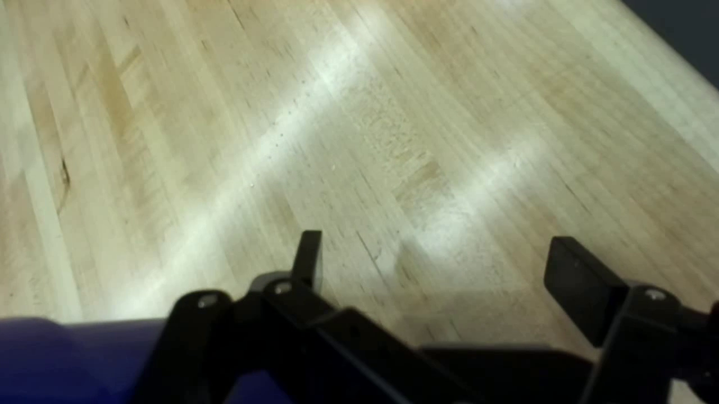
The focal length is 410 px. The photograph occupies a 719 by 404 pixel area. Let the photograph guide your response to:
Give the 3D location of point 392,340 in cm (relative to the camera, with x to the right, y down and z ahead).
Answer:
(0.7, 3.0, 8.8)

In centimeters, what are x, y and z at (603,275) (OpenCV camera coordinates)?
(7.5, 2.3, 12.8)

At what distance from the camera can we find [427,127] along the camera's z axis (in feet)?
0.661

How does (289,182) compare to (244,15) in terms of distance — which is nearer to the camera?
(289,182)

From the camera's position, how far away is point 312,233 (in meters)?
0.151

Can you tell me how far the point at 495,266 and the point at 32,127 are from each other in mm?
411

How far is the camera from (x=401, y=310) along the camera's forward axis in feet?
0.638

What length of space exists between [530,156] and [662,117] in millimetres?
49

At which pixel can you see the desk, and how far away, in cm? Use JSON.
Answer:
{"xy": [253, 141], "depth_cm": 25.1}

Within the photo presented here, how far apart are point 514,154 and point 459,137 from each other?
0.087 feet

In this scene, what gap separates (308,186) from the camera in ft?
0.750

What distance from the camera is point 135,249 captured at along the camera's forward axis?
0.279m

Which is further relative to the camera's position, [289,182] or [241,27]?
[241,27]

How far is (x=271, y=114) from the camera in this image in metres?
0.248

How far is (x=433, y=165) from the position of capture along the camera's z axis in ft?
0.648

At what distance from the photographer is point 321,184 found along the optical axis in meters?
0.225

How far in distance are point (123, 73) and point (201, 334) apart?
30.2 centimetres

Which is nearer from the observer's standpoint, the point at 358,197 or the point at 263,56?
the point at 358,197
